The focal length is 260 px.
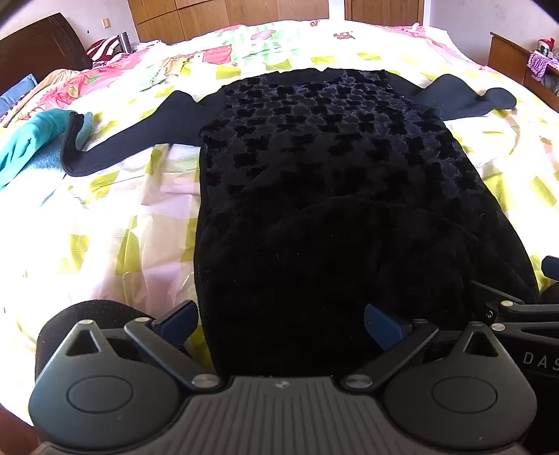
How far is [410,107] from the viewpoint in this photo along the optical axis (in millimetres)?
319

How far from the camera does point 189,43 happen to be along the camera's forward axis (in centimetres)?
71.8

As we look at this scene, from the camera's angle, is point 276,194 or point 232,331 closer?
point 232,331

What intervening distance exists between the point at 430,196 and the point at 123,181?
36.6 cm

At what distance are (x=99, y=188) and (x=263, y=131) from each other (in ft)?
0.78

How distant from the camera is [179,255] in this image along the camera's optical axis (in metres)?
0.22

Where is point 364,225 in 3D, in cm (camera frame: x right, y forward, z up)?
(6.1, 18.4, 1.3)

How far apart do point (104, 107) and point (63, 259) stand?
51.5 centimetres

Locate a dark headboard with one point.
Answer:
(42,45)

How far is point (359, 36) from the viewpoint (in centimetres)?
49.5

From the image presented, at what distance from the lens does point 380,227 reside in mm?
182

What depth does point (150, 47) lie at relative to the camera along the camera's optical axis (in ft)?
2.92

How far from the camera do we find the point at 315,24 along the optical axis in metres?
0.82

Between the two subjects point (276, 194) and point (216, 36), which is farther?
point (216, 36)

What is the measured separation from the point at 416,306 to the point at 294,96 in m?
0.35

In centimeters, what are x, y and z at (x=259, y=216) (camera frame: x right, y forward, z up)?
(-1.8, 20.7, 2.1)

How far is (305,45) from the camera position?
1.681 feet

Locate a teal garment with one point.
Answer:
[28,140]
